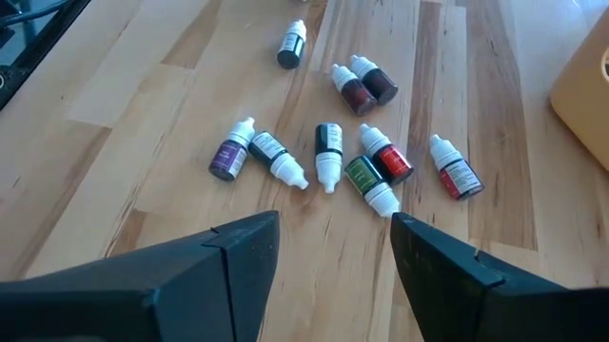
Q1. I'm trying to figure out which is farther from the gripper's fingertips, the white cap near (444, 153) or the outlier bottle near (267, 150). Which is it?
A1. the white cap

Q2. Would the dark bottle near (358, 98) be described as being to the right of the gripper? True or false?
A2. true

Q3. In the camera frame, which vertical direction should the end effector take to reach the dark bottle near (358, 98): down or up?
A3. up

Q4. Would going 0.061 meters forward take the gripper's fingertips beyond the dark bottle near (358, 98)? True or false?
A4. false

